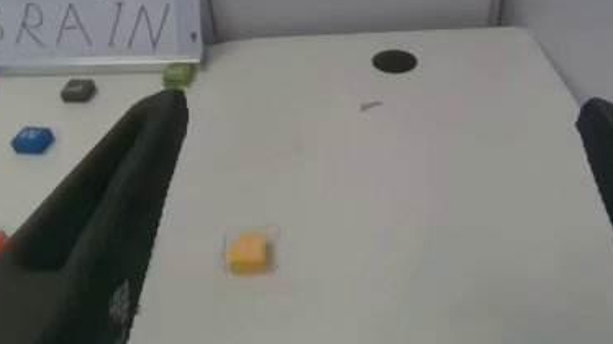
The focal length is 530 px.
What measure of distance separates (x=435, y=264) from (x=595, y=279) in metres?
0.129

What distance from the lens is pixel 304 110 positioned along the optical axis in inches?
24.32

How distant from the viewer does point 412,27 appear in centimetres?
76.1

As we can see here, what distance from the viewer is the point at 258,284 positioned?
0.443 metres

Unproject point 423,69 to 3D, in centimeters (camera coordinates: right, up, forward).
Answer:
(15.0, 13.1, 66.5)

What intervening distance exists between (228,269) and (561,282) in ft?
0.891

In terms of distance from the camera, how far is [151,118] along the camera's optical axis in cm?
11.0

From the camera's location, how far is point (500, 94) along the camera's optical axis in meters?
0.615

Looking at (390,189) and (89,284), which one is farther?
(390,189)

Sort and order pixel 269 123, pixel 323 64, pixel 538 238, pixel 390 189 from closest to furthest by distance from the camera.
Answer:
pixel 538 238 → pixel 390 189 → pixel 269 123 → pixel 323 64

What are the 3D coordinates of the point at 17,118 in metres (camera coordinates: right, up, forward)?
(-0.340, 0.064, 0.644)

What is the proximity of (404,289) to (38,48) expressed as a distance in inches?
22.55

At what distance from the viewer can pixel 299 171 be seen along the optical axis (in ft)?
1.775

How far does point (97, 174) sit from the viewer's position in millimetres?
96

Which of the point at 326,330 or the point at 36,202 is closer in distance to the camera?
the point at 326,330

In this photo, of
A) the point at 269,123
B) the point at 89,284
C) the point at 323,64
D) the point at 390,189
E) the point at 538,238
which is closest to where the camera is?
the point at 89,284

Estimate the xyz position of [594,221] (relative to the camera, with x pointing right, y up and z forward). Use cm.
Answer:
(25.8, -4.5, 46.3)

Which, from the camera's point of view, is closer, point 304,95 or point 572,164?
point 572,164

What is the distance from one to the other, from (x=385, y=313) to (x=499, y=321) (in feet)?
0.279

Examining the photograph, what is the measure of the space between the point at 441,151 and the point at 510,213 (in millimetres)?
102

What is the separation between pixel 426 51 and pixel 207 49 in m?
0.302

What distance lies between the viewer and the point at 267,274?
45.1 cm

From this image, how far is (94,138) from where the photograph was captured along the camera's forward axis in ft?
1.976
